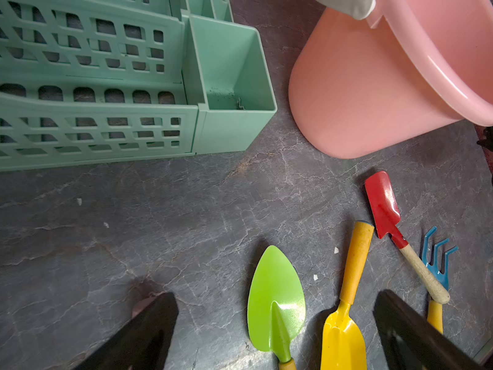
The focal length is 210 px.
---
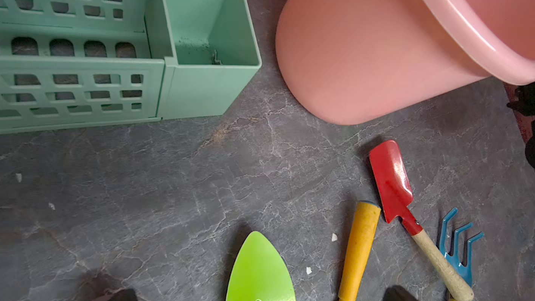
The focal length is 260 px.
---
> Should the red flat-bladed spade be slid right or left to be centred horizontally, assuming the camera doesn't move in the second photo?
left
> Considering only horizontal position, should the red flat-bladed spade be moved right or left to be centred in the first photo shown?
left
